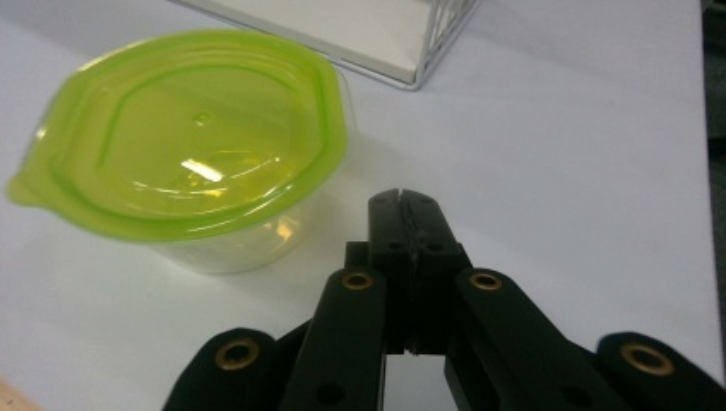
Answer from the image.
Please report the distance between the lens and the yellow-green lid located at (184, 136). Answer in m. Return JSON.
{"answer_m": 0.134}
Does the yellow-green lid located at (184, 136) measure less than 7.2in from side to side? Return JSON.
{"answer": true}
